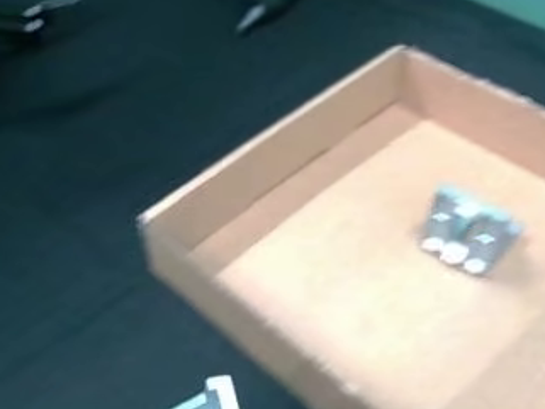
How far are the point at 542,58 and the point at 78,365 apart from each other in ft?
1.194

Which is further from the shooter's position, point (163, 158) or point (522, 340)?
point (163, 158)

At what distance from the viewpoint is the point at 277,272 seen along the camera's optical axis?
343 mm

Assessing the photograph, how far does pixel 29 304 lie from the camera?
1.072 feet

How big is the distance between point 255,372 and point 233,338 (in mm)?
20

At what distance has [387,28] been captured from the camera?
505 millimetres

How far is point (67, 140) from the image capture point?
1.369 feet

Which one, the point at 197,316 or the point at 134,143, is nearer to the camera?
the point at 197,316

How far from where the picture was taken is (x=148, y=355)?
0.308m

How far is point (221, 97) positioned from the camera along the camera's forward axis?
1.473 feet

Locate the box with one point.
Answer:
(331, 362)

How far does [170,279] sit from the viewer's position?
33.2cm

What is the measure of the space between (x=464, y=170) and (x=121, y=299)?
0.679 feet

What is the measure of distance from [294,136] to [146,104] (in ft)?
0.394

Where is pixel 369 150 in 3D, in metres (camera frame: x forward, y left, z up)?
(0.409, -0.057, 0.032)

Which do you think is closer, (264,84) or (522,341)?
(522,341)

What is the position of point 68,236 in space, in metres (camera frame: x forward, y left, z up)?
(0.360, 0.113, -0.018)

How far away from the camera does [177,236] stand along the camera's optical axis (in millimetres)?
337
